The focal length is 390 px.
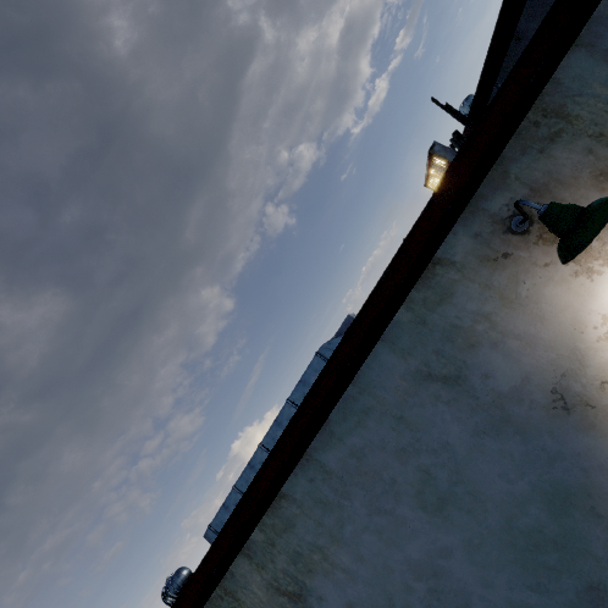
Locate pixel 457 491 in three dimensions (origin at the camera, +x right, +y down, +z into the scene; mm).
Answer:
(1231, 1527, 3196)

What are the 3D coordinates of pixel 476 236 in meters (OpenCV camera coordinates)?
(1.33, -0.51, 3.18)

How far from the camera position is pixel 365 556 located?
3375mm

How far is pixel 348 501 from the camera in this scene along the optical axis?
11.2ft

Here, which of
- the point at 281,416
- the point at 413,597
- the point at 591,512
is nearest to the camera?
the point at 591,512

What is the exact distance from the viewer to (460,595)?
3.18m

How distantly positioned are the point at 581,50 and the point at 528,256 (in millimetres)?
1464

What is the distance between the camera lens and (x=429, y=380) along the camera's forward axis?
326 cm

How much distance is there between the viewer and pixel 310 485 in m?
3.51

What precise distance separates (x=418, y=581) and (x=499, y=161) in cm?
345

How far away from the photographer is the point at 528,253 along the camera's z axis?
122 inches

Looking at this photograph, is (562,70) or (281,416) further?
(281,416)

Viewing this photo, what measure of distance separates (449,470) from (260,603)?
2268 mm

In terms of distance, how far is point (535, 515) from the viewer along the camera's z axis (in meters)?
3.06

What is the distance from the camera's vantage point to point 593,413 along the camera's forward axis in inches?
117

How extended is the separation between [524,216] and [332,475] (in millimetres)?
2550

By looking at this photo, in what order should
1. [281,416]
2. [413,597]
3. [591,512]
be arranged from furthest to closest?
[281,416]
[413,597]
[591,512]

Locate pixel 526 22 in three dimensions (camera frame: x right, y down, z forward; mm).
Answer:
(2927, -3710, 5645)

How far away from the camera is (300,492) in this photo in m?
3.53

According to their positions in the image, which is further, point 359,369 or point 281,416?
point 281,416

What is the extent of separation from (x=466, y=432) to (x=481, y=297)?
108 cm

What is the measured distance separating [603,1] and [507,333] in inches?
93.7
